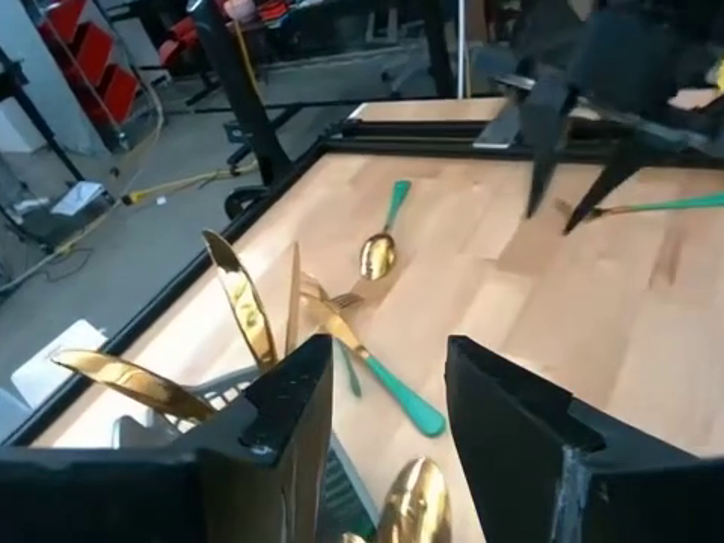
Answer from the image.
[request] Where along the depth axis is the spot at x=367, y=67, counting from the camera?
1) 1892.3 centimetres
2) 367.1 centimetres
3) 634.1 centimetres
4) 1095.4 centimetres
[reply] 2
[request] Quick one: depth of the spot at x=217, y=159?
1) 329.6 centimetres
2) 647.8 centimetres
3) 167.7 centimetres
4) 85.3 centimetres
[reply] 1
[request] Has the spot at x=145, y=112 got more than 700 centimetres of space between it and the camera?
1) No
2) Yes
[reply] 1
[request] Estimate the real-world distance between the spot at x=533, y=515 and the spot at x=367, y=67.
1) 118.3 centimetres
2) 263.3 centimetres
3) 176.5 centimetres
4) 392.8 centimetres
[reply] 4
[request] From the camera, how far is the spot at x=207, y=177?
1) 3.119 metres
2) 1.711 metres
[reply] 1
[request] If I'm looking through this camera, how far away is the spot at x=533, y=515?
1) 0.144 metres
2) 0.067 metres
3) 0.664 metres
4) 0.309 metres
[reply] 2
